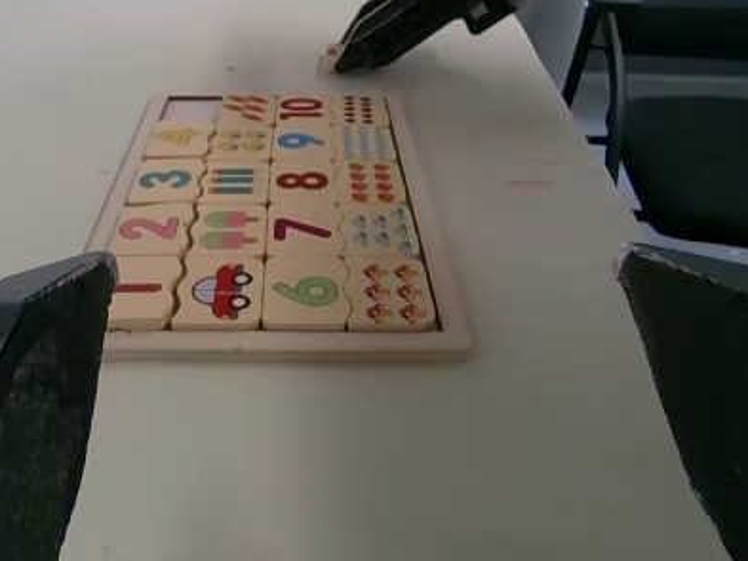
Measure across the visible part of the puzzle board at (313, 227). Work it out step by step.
True span ≈ 12.9 cm
Endpoints: (96, 227), (436, 227)
Apparent span = 436 − 96 = 340 px
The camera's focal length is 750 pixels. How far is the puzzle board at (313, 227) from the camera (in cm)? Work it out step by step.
Depth = focal length × true span ÷ apparent span = 750 × 12.9 ÷ 340 = 28.5 cm
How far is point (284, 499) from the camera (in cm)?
18.4
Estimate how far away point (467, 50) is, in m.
0.46
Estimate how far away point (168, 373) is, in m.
0.22
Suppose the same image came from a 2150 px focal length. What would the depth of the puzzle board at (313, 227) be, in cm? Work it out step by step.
Depth = focal length × true span ÷ apparent span = 2150 × 12.9 ÷ 340 = 81.6 cm
